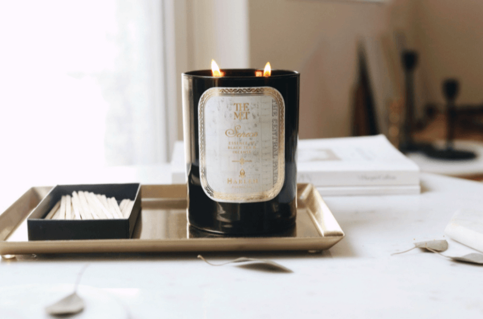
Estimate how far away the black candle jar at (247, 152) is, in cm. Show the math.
Edges: (240, 69), (240, 235)
Actual size ≈ 14.0 cm
Size in pixels = 235 - 69 = 166 px
Focal length ≈ 470 px
Depth = focal length * actual size / size in pixels = 470 * 14.0 / 166 = 39.6 cm
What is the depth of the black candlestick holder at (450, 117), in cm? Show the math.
Edges: (446, 79), (465, 160)
Actual size ≈ 28.1 cm
Size in pixels = sqrt((465 - 446)^2 + (160 - 79)^2) = 83 px
Depth = focal length * actual size / size in pixels = 470 * 28.1 / 83 = 159.1 cm
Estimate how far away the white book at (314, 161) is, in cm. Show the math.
Edges: (170, 169), (417, 164)
Actual size ≈ 31.7 cm
Size in pixels = sqrt((417 - 170)^2 + (169 - 164)^2) = 247 px
Depth = focal length * actual size / size in pixels = 470 * 31.7 / 247 = 60.3 cm
